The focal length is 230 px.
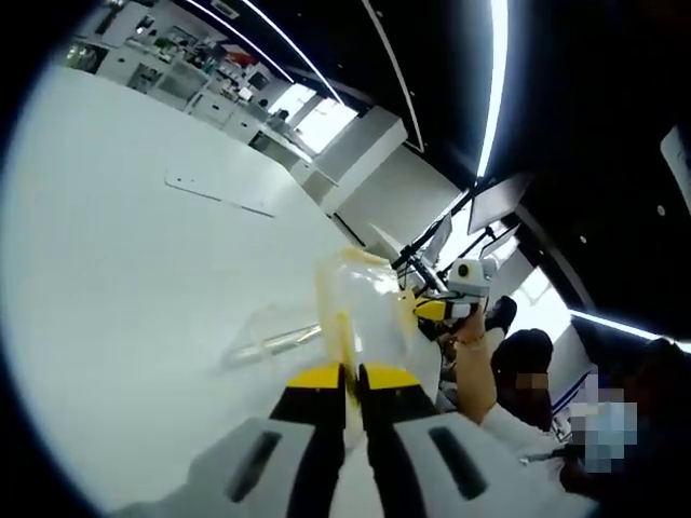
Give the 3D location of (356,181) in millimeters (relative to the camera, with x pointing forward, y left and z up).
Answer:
(4648, -147, 1608)

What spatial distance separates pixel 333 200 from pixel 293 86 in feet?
13.627

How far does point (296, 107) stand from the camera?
5.391 m

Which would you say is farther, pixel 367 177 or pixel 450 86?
pixel 367 177

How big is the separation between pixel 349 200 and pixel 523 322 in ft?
16.241

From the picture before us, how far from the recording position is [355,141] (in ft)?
13.714

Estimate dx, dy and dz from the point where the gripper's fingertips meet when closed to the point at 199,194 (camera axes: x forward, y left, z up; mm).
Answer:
(26, 119, 101)

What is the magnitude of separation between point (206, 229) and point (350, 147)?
182.77 inches

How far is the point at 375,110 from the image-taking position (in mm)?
4078

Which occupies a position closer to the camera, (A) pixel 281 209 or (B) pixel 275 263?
(B) pixel 275 263

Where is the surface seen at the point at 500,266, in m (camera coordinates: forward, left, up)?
(4.105, -3.215, -0.176)

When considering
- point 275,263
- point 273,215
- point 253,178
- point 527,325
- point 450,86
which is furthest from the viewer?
point 527,325

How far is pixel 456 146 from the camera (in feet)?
11.139

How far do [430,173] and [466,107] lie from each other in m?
2.285

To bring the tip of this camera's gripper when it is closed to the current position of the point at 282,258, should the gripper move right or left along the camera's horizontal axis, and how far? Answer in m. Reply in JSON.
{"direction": "left", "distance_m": 0.055}

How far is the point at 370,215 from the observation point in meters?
5.109

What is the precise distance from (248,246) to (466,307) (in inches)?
11.32

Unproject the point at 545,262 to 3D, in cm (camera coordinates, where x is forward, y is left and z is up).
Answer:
(362.9, -430.7, -11.0)

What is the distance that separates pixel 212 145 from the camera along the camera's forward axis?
0.827ft

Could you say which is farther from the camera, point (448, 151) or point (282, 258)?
point (448, 151)

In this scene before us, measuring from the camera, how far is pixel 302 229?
287 mm

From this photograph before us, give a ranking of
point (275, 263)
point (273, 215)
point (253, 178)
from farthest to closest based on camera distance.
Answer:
1. point (253, 178)
2. point (273, 215)
3. point (275, 263)

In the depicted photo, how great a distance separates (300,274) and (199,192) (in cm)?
11.3

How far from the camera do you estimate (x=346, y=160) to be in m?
4.223

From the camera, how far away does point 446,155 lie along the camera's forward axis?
3.936 m

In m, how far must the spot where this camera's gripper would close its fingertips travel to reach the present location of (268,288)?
0.063

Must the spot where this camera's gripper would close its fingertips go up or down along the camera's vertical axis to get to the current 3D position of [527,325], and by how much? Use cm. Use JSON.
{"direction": "down", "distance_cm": 142.7}
